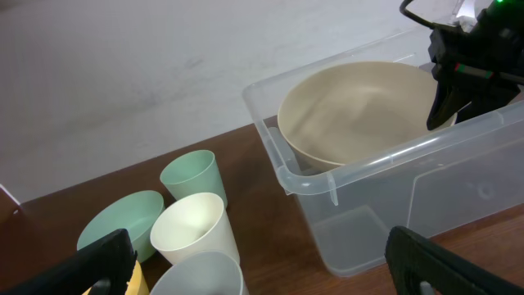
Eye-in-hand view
(1) With pixel x increasing to the right, is the teal bowl near column 132, row 214's x-coordinate minus the image centre's x positive or negative?
A: positive
B: negative
Solution: B
(2) Could the gripper sweep through the whole right half of the photo and hit the part of the teal bowl near column 132, row 214?
A: yes
B: no
Solution: B
(3) A card covers exactly one half of the image, right or left. Which half must it be if the part of the container near column 437, row 183 is hidden?
A: right
B: left
Solution: A
